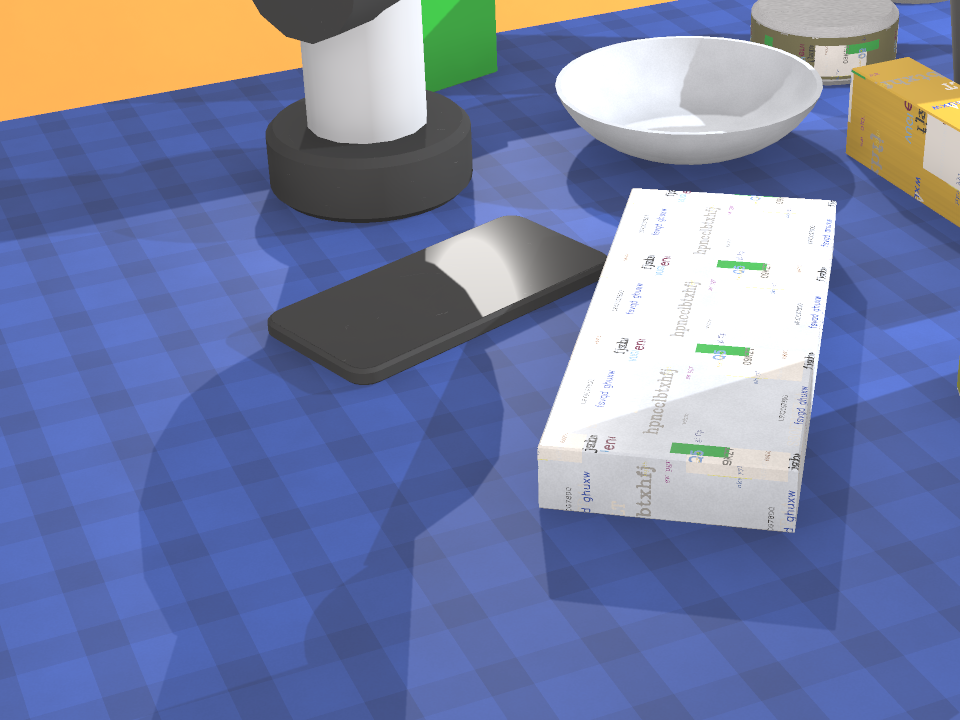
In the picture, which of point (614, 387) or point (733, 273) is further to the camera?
point (733, 273)

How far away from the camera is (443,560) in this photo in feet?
2.246

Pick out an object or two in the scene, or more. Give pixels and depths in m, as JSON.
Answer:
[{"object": "box", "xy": [695, 364], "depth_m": 0.745}, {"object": "can", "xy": [829, 33], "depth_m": 1.054}]

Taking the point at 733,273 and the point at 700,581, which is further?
the point at 733,273

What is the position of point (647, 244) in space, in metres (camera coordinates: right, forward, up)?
(0.075, 0.840, 0.052)

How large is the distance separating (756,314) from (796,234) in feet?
0.259

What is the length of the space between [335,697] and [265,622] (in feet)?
0.163

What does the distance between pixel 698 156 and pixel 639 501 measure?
0.301 metres

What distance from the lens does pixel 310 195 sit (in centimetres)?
93.2

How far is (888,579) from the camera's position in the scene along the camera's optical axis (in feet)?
2.183

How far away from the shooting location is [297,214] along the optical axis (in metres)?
0.947

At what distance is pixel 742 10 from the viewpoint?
1187mm

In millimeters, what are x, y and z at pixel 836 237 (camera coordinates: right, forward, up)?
(172, 903, 59)

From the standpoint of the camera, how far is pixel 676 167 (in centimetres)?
98.0

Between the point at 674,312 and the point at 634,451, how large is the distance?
10.9 centimetres

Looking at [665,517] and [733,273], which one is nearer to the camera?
[665,517]

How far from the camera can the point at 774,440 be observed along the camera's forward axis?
695 millimetres

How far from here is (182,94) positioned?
109.5 cm
